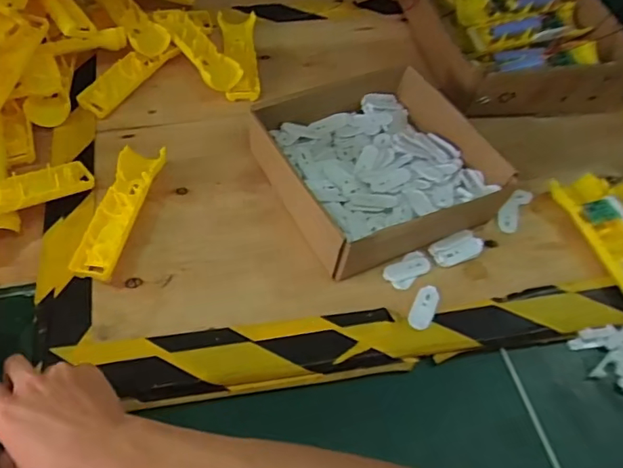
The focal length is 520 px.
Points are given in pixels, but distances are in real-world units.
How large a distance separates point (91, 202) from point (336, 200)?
0.848 feet

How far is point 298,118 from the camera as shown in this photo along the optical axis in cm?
61.0

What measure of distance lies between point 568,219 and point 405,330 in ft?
0.742

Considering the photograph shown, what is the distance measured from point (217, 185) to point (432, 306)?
0.844 ft

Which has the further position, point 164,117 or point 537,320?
point 164,117

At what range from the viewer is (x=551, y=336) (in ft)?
1.736

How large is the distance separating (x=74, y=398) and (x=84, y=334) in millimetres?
108

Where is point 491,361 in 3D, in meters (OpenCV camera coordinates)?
(0.163, 0.117, 0.508)

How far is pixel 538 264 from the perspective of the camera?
1.866 feet

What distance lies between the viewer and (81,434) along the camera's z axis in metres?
0.332

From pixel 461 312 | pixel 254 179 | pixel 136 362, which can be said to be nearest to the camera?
pixel 136 362

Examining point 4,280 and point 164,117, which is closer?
point 4,280

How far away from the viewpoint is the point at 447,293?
52.5 cm

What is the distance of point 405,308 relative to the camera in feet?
1.663

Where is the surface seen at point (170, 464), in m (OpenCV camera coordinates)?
(-0.089, 0.145, 0.323)

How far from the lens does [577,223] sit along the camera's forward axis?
579 mm

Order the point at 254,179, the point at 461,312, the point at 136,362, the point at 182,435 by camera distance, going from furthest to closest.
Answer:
the point at 254,179 > the point at 461,312 > the point at 136,362 > the point at 182,435

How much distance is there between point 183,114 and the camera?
621 millimetres

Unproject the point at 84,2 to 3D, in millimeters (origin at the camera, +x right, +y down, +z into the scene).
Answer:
(-320, -326, 694)

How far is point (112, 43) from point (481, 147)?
0.451 metres

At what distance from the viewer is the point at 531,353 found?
0.517 meters

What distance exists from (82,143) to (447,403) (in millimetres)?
469

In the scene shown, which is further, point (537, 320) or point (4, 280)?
point (537, 320)
